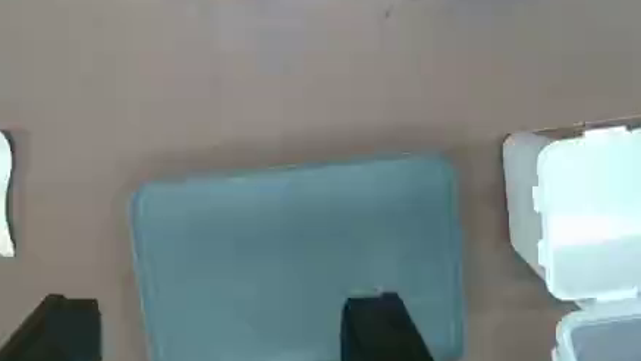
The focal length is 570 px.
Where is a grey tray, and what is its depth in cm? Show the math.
Pixel: (292, 260)
Opposite edges: (138, 292), (462, 258)
Size in pixels = sqrt((462 - 138)^2 + (292 - 258)^2) = 326 px
True size ≈ 35.7 cm
Depth = focal length * true size / size in pixels = 570 * 35.7 / 326 = 62.4 cm
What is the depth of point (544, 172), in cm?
49.9
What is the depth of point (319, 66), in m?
0.597
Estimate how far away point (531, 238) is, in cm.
54.0
